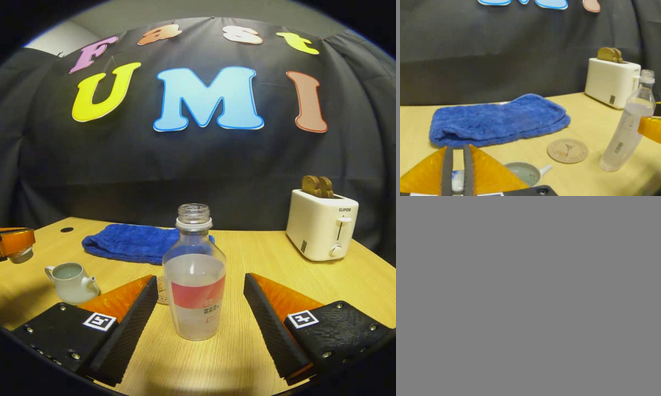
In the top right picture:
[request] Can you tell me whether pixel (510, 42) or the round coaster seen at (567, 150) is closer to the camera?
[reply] the round coaster seen at (567, 150)
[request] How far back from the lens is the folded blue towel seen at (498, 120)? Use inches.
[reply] roughly 16.5 in
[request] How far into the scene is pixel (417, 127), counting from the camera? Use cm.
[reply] roughly 37.7 cm
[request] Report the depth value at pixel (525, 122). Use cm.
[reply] roughly 42.8 cm
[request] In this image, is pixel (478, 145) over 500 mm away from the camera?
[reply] no
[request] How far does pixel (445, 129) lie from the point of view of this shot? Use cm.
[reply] roughly 32.9 cm
